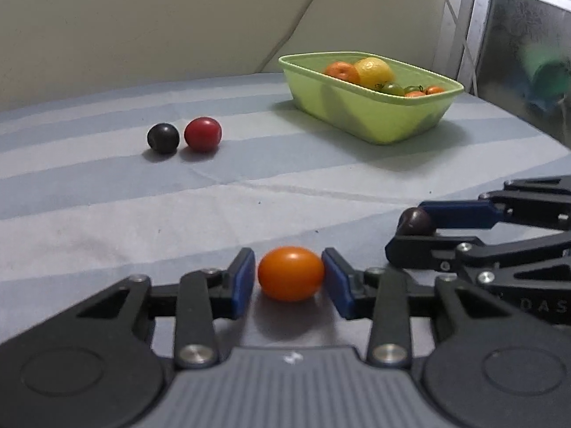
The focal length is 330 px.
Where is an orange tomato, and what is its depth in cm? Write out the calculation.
Pixel: (290, 273)
Endpoints: (257, 274), (324, 274)
Span in pixels = 324 - 257 = 67 px
Physical span ≈ 2.9 cm
Depth = focal length * physical span / span in pixels = 330 * 2.9 / 67 = 14.3 cm
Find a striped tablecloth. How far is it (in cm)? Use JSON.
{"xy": [64, 212], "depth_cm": 18.1}
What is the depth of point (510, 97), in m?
0.571
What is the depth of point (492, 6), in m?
0.533
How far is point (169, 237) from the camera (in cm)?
17.7
